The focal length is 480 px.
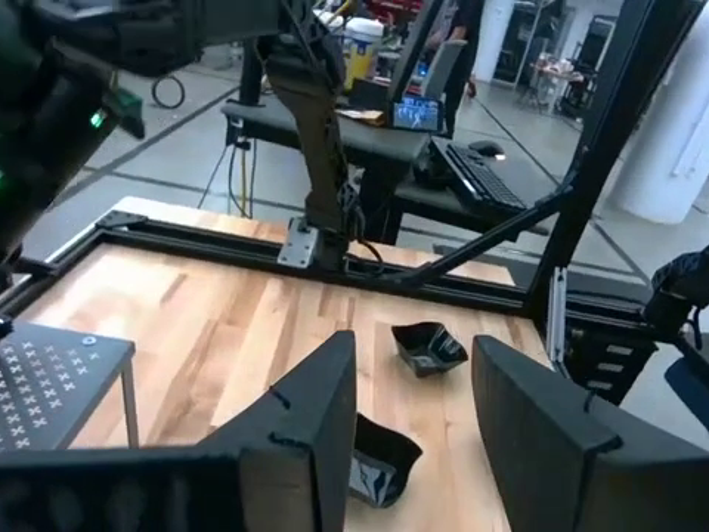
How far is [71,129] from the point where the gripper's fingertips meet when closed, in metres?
0.251

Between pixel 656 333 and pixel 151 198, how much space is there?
8.916ft

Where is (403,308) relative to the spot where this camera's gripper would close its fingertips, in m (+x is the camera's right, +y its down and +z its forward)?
(0.066, 0.048, 0.667)

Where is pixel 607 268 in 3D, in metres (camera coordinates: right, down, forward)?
(1.680, 0.014, 3.085)

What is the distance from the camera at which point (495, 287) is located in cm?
85.2

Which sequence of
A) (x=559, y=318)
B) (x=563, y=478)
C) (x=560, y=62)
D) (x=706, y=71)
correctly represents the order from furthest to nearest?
1. (x=560, y=62)
2. (x=706, y=71)
3. (x=559, y=318)
4. (x=563, y=478)

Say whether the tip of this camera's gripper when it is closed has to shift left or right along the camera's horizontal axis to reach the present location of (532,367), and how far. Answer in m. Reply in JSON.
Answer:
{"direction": "right", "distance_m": 0.017}

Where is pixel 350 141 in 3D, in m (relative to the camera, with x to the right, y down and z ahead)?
(-0.007, -0.279, 1.077)

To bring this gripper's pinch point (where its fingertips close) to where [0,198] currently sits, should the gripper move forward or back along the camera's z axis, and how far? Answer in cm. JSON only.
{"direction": "forward", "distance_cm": 14.9}

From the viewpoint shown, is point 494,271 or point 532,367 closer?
point 532,367

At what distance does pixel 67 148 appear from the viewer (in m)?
0.271

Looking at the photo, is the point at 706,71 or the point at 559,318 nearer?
the point at 559,318

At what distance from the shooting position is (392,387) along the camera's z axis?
60.8 cm

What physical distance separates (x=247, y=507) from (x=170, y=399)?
1.789ft

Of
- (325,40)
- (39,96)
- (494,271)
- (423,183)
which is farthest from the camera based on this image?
(423,183)

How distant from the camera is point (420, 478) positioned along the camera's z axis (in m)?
0.496

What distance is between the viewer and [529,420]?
7.4cm

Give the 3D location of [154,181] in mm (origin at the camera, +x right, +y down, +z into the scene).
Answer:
(-1256, -535, 3068)

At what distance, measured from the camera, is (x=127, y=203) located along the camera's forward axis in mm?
907

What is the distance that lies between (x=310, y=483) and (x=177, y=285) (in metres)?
0.706

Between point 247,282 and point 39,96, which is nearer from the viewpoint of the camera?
point 39,96

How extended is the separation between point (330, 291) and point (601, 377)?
525 mm

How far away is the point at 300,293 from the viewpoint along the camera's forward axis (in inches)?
29.80

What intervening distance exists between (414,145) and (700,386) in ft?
3.415

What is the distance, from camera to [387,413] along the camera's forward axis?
0.571m

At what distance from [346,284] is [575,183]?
1.277ft

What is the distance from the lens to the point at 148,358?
1.905 ft
